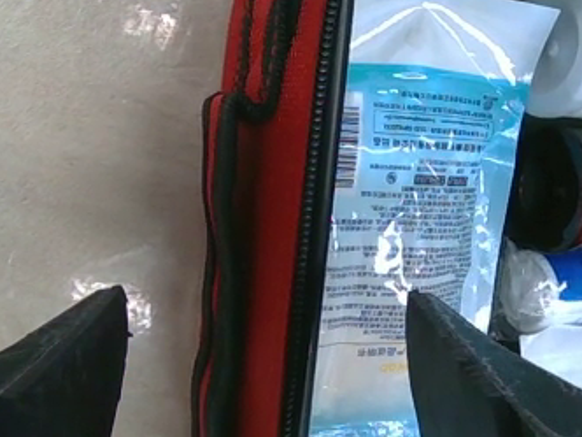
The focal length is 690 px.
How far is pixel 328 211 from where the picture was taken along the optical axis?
152 mm

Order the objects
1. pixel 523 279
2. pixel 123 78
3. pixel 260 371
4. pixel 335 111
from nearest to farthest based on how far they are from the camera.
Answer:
pixel 335 111 → pixel 260 371 → pixel 123 78 → pixel 523 279

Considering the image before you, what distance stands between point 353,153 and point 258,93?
0.159 ft

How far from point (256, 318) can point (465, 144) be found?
0.322 ft

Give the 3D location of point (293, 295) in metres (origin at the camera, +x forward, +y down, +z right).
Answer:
(0.153, 0.017, 0.001)

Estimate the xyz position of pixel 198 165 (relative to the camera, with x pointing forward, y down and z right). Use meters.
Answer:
(0.226, -0.018, -0.030)

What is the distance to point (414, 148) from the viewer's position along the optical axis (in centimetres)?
21.8

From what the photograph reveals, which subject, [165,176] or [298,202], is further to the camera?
[165,176]

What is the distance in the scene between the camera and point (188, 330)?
0.775 feet

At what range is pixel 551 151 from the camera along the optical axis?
23.5 cm

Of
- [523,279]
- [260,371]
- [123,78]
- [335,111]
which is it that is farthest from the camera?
[523,279]

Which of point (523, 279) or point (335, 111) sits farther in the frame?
point (523, 279)

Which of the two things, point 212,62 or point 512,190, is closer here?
point 212,62

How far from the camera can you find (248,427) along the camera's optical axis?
17.8 centimetres

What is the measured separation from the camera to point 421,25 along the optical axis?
0.211m

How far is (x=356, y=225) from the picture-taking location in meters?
0.219

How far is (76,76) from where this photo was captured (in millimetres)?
207

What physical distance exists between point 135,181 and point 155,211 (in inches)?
0.46

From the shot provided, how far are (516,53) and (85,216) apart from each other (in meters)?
0.149

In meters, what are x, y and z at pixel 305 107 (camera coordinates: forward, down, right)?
(0.147, -0.024, 0.003)

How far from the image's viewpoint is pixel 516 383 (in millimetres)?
93

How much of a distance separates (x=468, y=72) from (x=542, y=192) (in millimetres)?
53

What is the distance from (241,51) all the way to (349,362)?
0.110 m
